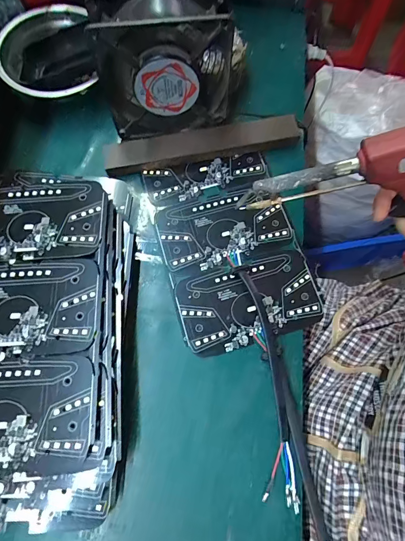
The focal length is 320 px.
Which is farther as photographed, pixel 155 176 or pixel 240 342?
pixel 155 176

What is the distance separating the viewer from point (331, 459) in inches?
11.55

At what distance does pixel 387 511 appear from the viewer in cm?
19.4

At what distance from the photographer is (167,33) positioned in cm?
28.6

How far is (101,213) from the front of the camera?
0.287m

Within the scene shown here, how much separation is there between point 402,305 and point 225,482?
0.307 m

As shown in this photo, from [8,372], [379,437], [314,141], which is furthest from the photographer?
[314,141]

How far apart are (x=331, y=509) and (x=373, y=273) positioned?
3.092 feet

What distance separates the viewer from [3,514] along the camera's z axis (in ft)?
0.775

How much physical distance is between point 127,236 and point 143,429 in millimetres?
171

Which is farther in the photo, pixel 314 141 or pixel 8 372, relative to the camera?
pixel 314 141

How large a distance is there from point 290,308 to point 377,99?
27.50 inches

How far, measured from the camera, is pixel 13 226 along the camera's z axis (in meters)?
0.284

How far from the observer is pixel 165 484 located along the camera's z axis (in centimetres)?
25.7

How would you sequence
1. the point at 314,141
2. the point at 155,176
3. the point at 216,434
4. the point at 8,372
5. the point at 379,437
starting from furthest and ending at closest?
the point at 314,141 → the point at 155,176 → the point at 216,434 → the point at 8,372 → the point at 379,437

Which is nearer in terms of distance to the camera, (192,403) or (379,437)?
(379,437)

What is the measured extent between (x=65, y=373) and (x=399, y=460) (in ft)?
0.760

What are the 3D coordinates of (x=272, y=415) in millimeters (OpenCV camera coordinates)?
(59, 124, 273)

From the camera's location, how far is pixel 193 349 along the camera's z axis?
0.290 meters

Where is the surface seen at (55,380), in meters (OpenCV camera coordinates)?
(-0.112, 0.083, 0.243)

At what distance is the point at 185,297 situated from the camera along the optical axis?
0.303 metres

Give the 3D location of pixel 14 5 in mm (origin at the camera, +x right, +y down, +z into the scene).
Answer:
(-210, -295, 358)
